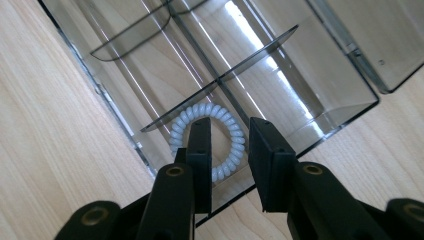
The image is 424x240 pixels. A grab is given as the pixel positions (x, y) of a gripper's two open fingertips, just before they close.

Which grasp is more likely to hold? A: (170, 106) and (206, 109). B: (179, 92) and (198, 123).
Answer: B

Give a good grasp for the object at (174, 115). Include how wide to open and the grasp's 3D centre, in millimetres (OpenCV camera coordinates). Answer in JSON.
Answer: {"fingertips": [[208, 68], [237, 113]], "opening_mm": 38, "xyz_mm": [8, -20, 155]}

